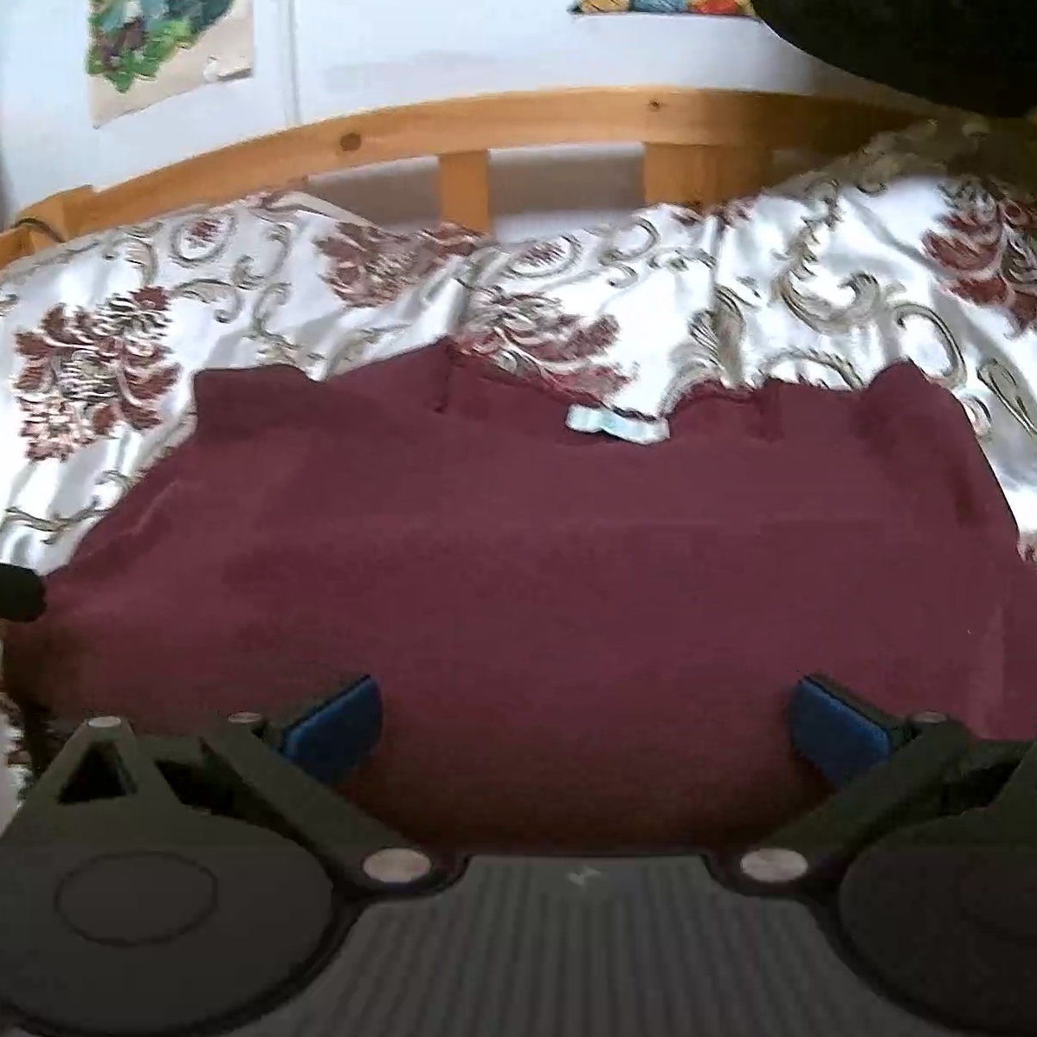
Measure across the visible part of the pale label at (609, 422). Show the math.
True span ≈ 5.5 cm
Endpoints: (567, 414), (669, 435)
Span in pixels = √((669 - 567)² + (435 - 414)²) = 104 px
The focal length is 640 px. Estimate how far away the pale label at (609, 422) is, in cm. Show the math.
Depth = focal length × true span / span in pixels = 640 × 5.5 / 104 = 33.8 cm
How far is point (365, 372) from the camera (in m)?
0.358
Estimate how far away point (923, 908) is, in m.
0.046
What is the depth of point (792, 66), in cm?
49.3
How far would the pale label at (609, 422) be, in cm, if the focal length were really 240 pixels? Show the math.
Depth = focal length × true span / span in pixels = 240 × 5.5 / 104 = 12.7 cm
